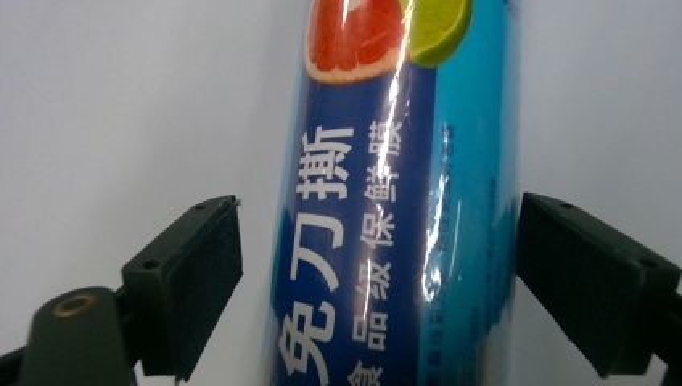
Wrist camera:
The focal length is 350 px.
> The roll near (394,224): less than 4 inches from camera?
yes
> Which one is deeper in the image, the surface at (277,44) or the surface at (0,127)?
surface at (0,127)
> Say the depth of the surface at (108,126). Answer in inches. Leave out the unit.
5.9
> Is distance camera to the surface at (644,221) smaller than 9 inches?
yes
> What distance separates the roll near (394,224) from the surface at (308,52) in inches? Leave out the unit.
1.6
